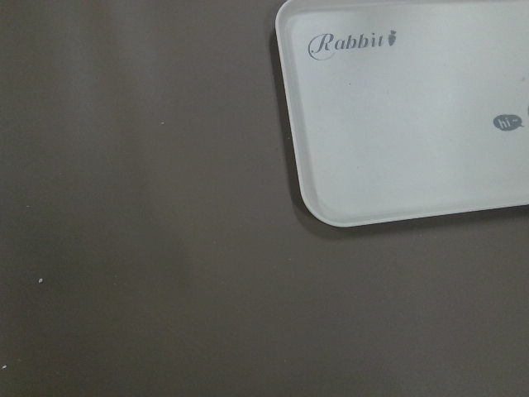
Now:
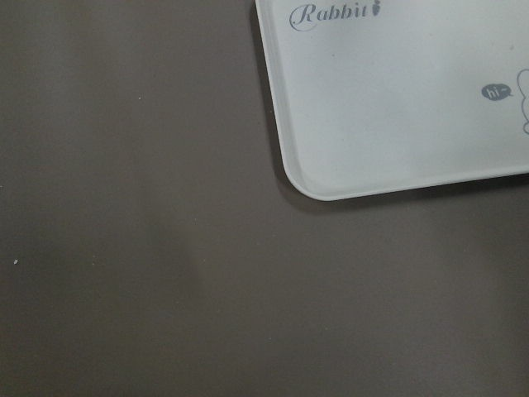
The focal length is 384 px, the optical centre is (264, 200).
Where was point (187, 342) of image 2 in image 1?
[204, 363]
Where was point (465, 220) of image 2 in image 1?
[476, 248]
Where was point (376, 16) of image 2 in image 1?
[392, 46]
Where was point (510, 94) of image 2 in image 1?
[521, 125]
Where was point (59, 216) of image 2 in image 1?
[83, 236]
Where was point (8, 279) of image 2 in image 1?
[33, 296]
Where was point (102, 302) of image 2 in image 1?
[124, 321]
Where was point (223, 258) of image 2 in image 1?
[240, 281]
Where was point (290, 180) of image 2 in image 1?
[306, 206]
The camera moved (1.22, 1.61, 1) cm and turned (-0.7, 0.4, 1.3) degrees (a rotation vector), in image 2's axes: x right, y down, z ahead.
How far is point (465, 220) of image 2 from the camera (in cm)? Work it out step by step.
In image 1: (476, 248)
Lens distortion: small
Without the rotation = (476, 248) rotated by (0.7, -0.4, -1.3) degrees = (473, 238)
Parallax in y = 238 − 220 = 18 px
Pixels from centre = 238 − 200 = 38 px
Depth = (focal length × move down − pixels from centre × move ahead) ÷ parallax = (384 × 1.61 − 38 × 1) ÷ 18 = (618.24 − 38) ÷ 18 = 580.24 ÷ 18 = 32.2 cm
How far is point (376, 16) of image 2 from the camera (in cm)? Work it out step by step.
In image 1: (392, 46)
Lens distortion: small
Without the rotation = (392, 46) rotated by (0.7, -0.4, -1.3) degrees = (386, 38)
Parallax in y = 38 − 16 = 22 px
Pixels from centre = 38 − 200 = -162 px
Depth = (focal length × move down − pixels from centre × move ahead) ÷ parallax = (384 × 1.61 − (-162) × 1) ÷ 22 = (618.24 − (-162)) ÷ 22 = 780.24 ÷ 22 = 35.5 cm
